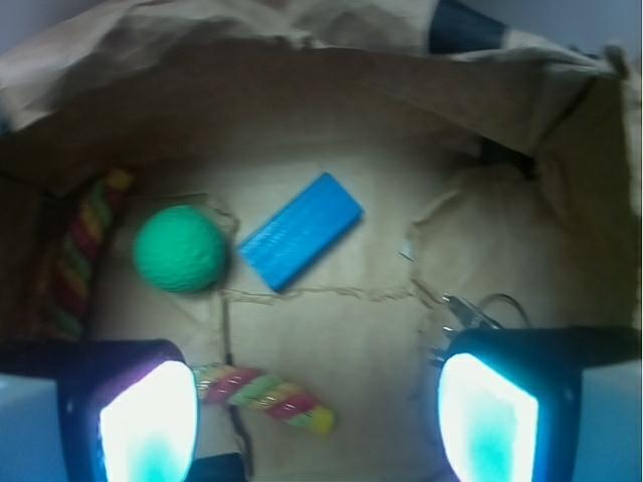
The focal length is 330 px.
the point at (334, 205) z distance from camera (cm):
17.2
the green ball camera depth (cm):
14.3
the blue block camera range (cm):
16.9
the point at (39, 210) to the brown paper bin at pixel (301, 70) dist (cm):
14.6
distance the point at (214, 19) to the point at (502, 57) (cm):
8.2
